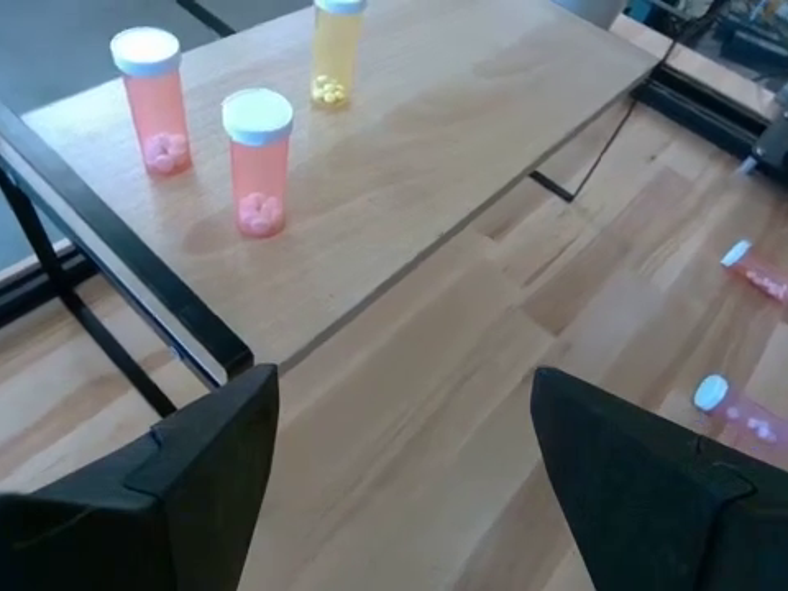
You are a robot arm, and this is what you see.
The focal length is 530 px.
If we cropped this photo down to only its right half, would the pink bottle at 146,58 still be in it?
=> No
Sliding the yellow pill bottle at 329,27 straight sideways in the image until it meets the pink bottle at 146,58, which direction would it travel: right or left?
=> Left
